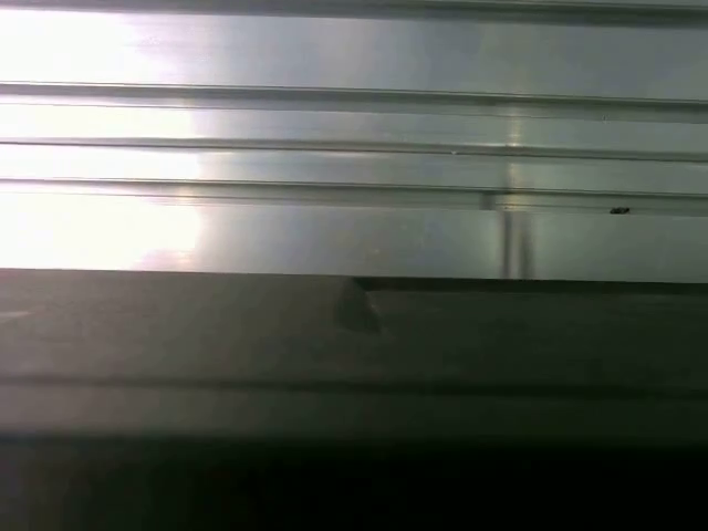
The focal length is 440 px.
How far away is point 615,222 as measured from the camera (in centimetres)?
21.3

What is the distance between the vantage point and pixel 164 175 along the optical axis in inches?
7.54

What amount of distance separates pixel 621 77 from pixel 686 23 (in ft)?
0.114

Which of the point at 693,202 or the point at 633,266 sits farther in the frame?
the point at 633,266

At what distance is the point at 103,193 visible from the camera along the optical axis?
0.195 m

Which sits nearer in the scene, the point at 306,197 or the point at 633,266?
the point at 306,197

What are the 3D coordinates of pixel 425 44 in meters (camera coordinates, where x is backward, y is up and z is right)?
(-0.184, 0.095, 0.031)

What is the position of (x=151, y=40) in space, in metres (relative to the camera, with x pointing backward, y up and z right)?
(-0.183, 0.097, -0.085)

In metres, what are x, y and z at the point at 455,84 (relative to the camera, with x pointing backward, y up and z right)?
(-0.184, 0.078, 0.044)

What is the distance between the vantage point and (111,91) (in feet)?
0.605

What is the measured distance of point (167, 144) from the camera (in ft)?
0.618

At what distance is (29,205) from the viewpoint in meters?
0.195

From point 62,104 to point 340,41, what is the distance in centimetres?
12.1

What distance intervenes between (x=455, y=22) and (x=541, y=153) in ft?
0.219

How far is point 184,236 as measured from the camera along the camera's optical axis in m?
0.198

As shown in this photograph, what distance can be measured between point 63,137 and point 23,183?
1.15 inches

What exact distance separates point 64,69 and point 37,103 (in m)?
0.019

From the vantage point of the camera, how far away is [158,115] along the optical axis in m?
0.187

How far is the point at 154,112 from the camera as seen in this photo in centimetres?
18.6

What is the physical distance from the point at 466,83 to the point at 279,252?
11.1 centimetres

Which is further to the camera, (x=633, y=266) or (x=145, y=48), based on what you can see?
(x=633, y=266)
